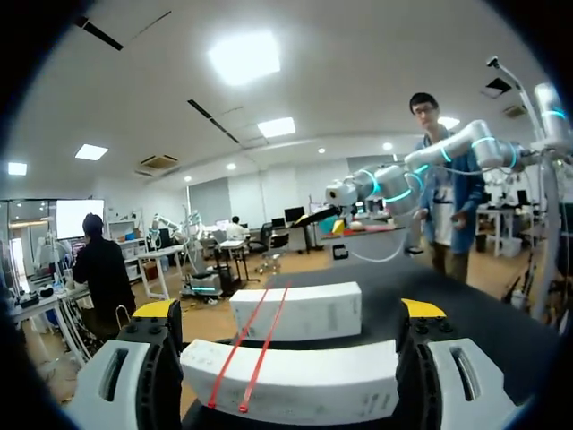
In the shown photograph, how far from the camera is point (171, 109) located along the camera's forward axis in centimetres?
180.7

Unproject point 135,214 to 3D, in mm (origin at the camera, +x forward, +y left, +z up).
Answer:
(3558, 3859, 169)

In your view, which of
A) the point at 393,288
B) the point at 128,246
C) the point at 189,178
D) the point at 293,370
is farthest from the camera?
the point at 189,178

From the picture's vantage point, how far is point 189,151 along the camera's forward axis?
327.3 cm

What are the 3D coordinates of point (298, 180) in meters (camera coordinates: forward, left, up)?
(5.421, -0.226, 1.183)

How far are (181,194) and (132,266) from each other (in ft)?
10.59

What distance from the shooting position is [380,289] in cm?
54.6

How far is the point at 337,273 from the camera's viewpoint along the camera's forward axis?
79.4cm

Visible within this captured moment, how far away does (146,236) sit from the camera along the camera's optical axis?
389.7 cm

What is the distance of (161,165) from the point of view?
11.214ft

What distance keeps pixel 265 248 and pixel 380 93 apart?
10.551ft

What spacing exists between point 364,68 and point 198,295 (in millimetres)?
3751

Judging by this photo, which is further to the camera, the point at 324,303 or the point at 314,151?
the point at 314,151

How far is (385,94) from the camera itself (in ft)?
7.00

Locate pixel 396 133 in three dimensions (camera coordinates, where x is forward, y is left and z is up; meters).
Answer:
(3.591, -2.460, 2.063)

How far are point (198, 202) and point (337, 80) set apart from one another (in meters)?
5.62

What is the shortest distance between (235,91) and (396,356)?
2587 mm

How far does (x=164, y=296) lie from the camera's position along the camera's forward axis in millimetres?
2313

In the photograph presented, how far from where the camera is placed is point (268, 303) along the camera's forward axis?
36.4 centimetres

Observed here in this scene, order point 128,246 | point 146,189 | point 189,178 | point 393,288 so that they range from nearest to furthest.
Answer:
point 393,288, point 128,246, point 146,189, point 189,178

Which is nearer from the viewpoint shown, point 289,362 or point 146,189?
point 289,362

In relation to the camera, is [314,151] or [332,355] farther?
[314,151]

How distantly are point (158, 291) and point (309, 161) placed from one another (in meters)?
4.98
